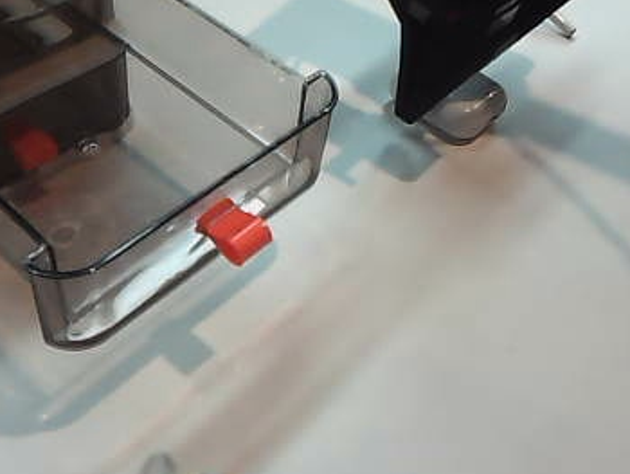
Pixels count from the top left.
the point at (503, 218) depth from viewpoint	0.393 m
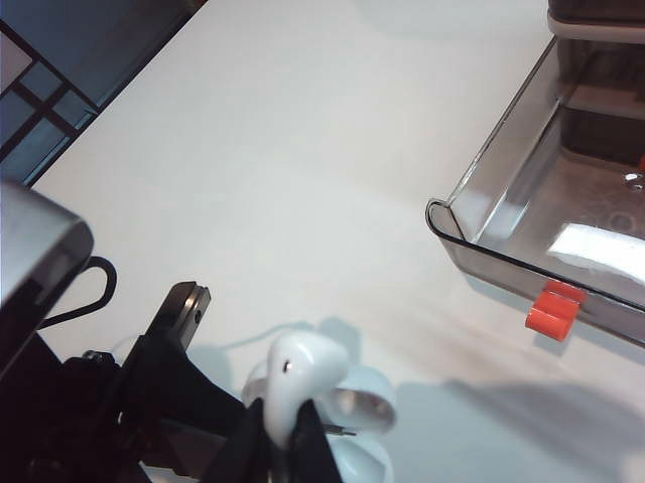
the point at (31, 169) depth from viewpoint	2.661 m
